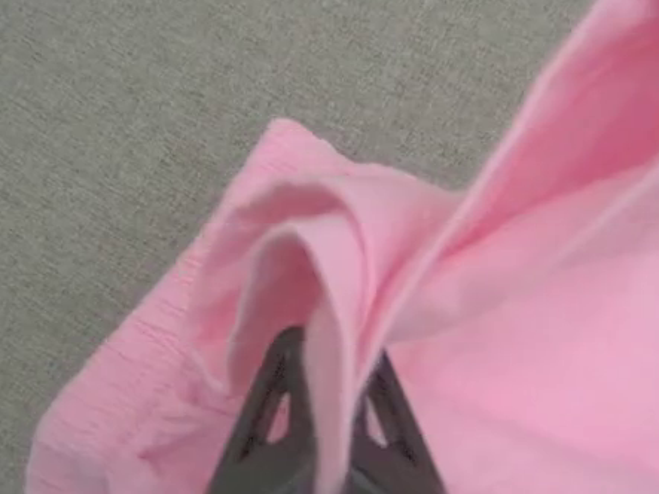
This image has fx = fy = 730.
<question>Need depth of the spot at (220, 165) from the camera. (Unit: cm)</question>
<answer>22.7 centimeters</answer>
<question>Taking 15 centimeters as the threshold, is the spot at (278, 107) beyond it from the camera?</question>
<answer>yep</answer>
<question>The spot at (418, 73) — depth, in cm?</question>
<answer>24.1 centimeters</answer>
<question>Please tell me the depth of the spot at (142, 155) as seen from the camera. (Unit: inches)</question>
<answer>9.0 inches</answer>
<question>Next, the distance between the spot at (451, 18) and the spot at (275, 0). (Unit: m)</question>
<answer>0.059 meters</answer>
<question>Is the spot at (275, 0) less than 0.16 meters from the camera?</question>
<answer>nope</answer>
